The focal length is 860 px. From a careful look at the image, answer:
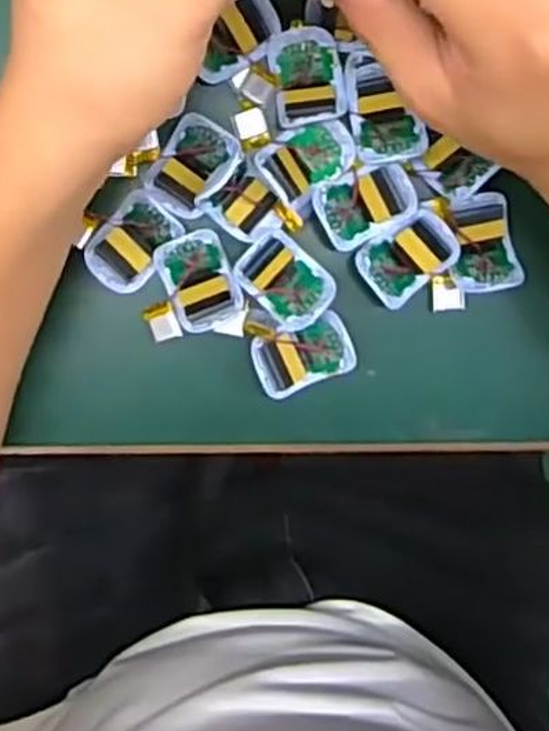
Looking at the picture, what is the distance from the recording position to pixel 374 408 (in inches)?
15.85

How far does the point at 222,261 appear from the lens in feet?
1.235

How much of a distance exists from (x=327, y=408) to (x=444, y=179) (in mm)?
115

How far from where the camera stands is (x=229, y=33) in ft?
1.177

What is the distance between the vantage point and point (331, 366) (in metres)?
0.384

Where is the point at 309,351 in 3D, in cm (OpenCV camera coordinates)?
(1.5, -0.9, 38.7)

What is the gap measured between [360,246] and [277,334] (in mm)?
53

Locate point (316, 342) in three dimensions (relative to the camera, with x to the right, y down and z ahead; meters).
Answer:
(0.018, -0.013, 0.385)

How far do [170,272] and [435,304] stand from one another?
119 mm

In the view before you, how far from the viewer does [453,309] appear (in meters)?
0.391

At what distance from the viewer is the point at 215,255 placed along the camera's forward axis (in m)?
0.373

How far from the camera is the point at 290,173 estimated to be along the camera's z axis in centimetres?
36.4

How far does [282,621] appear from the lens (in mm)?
493

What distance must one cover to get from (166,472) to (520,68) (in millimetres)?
359

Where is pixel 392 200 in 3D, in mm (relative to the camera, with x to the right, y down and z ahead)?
(51, -74, 371)

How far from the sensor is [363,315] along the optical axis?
1.282ft

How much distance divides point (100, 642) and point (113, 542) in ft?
0.178
